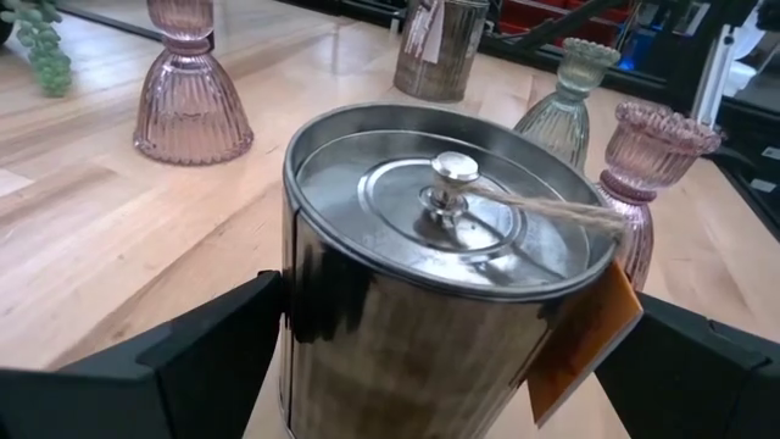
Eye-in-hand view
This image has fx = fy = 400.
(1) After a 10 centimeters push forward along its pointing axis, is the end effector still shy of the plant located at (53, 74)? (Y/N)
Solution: Y.
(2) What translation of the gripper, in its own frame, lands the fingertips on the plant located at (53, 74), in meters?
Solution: Left: 0.245 meters / up: 0.060 meters / forward: 0.190 meters.
